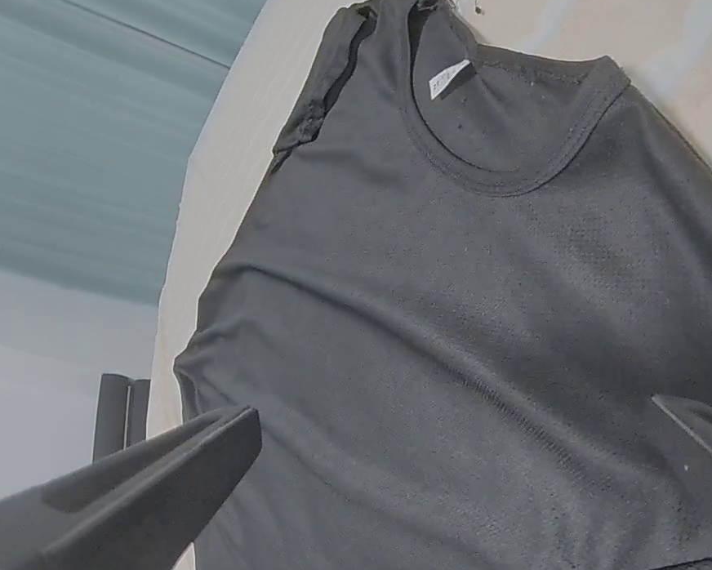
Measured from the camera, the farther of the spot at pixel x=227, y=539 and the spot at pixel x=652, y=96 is the spot at pixel x=227, y=539.
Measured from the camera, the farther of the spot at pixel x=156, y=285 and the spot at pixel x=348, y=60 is the spot at pixel x=156, y=285.
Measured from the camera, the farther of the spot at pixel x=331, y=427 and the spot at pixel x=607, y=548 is the spot at pixel x=331, y=427.
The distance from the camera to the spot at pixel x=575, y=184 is 134 millimeters.
